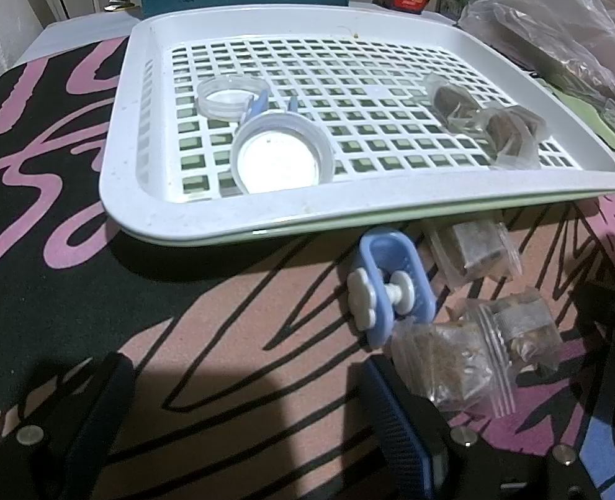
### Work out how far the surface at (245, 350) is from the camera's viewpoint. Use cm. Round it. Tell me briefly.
It's about 13 cm away.

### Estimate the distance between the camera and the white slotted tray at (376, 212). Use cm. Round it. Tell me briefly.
Roughly 13 cm from the viewpoint.

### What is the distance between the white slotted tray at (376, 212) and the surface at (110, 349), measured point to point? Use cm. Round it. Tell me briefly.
It's about 10 cm.

